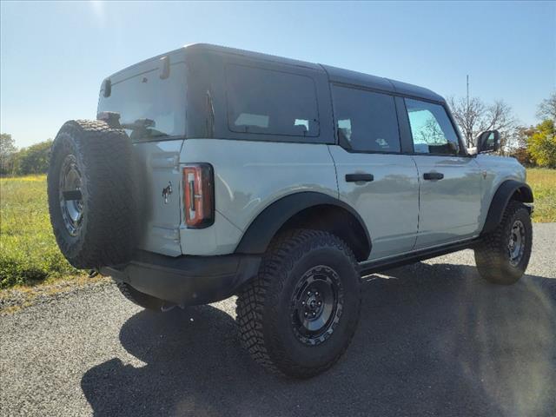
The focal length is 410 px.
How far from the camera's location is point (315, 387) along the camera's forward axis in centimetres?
253

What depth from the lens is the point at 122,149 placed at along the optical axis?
92.4 inches

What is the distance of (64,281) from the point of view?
15.3 ft

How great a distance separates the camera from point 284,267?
243cm

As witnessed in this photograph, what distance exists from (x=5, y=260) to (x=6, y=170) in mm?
40058

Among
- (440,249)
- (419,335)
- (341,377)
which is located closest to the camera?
(341,377)

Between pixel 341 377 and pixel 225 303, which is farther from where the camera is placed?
pixel 225 303

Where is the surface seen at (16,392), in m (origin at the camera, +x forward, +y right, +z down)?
(2.46, -1.58, 1.11)

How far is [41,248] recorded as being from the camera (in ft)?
18.3

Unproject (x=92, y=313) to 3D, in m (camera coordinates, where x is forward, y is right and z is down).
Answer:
(3.76, -1.71, 0.97)

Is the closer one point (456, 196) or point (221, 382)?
point (221, 382)

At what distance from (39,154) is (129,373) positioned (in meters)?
79.4

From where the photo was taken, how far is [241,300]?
8.09ft

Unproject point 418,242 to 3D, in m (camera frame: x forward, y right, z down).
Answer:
(3.57, 1.23, 0.30)

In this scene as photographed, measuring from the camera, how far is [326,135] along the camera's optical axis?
9.46 ft

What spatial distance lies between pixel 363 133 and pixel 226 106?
128 cm

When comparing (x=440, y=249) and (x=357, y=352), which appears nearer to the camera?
(x=357, y=352)

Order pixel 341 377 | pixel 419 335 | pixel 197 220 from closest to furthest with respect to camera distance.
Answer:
pixel 197 220 → pixel 341 377 → pixel 419 335

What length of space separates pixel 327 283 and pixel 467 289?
2489mm

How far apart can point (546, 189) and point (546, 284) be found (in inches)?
619

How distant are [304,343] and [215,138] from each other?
1.36 metres

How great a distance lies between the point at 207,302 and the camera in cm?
231

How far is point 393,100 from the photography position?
3523mm
